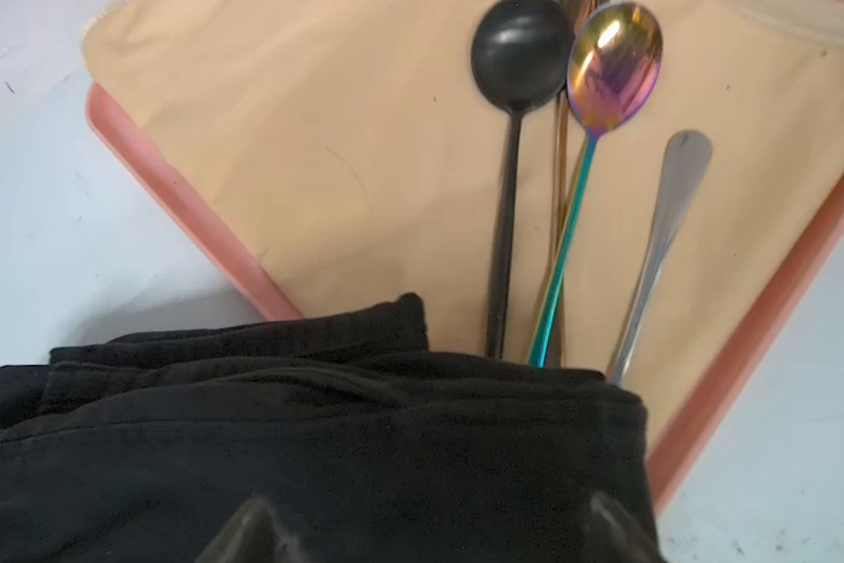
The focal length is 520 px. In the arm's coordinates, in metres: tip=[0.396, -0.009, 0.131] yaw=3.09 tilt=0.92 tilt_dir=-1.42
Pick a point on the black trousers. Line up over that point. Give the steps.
Black trousers: pixel (428, 467)
Spot straight below the gripper: (471, 512)
Offset right in the picture ≈ -0.011 m
Offset up in the picture ≈ 0.010 m
Picture right, in the arm's axes = (cos(yaw), sin(yaw)) = (cos(3.09), sin(3.09)) = (-0.999, 0.052)
Picture up, in the arm's axes = (-sin(yaw), cos(yaw)) = (-0.052, -0.999)
Move = offset right × picture right + offset up × picture up = -0.011 × (-0.999, 0.052) + 0.010 × (-0.052, -0.999) = (0.010, -0.011) m
Goal = tip + move = (0.396, -0.009) + (0.010, -0.011) = (0.406, -0.020) m
Length of the move = √(0.010² + (-0.011)²) = 0.015 m
Lined up before moving (within 0.02 m)? 0.015 < 0.02, so yes
